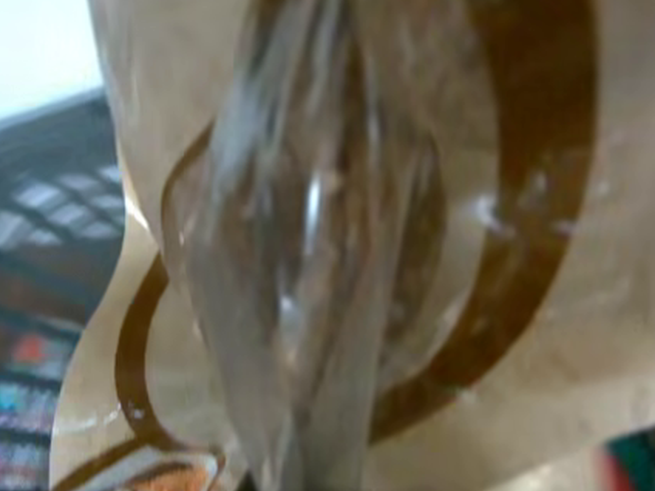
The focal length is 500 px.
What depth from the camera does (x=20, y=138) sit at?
284mm

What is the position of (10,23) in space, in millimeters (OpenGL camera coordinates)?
(-216, 151, -335)

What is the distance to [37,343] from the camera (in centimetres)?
34.9

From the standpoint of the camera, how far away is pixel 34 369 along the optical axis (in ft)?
1.14

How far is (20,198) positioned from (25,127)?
0.224 ft

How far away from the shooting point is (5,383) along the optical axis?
33.1 cm

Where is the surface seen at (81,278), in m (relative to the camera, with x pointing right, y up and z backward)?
(-0.183, -0.024, -0.371)

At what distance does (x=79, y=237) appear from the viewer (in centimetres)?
36.5

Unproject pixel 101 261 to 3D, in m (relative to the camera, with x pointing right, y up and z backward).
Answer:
(-0.172, -0.012, -0.380)

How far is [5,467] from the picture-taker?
0.32 metres

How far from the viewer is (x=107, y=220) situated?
356mm

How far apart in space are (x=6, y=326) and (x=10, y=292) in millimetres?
23

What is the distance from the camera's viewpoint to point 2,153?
0.965 feet

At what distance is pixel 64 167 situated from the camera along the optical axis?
301mm
